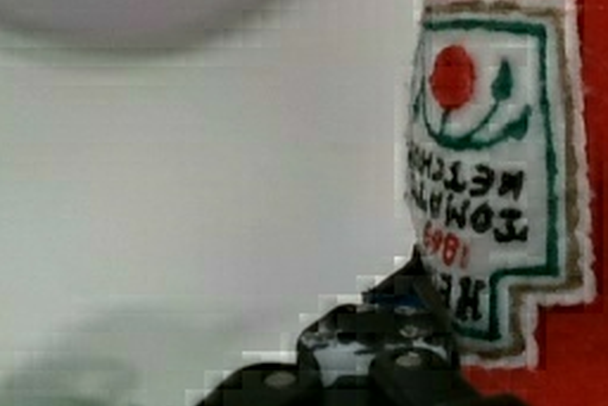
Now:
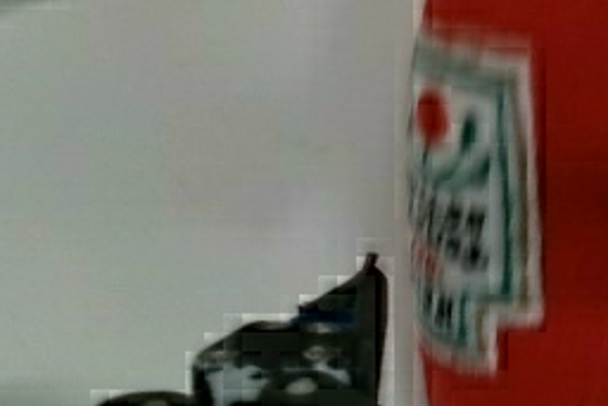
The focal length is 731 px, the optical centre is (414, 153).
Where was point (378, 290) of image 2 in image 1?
on the gripper
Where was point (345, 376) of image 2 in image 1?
on the gripper
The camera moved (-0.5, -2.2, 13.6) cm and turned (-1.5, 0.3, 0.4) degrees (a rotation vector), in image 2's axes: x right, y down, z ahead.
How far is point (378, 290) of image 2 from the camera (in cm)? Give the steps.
Same point in image 1: it moves with the camera, so can't triangulate
Estimated depth ~ 14.4 cm
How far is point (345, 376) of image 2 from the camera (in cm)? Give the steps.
Same point in image 1: it moves with the camera, so can't triangulate
Estimated depth ~ 10.6 cm
